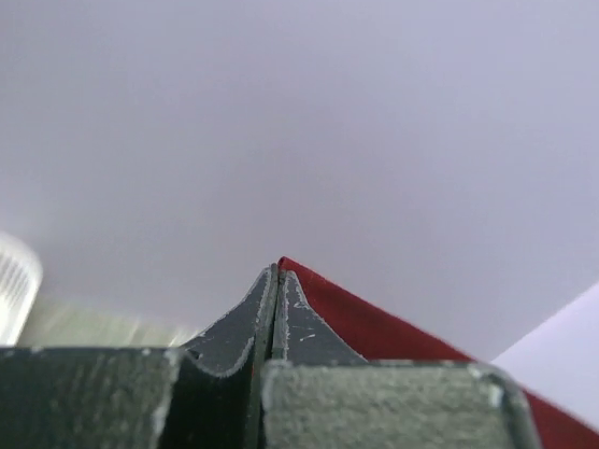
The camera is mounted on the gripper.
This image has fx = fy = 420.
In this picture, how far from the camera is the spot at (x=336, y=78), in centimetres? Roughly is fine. 51 centimetres
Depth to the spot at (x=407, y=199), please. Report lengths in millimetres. 649 millimetres
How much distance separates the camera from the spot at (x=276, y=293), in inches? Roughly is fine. 5 inches
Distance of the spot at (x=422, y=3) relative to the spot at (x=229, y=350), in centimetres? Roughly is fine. 50 centimetres
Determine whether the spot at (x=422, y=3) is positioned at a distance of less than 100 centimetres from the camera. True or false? true
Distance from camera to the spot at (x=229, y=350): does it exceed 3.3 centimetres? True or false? true
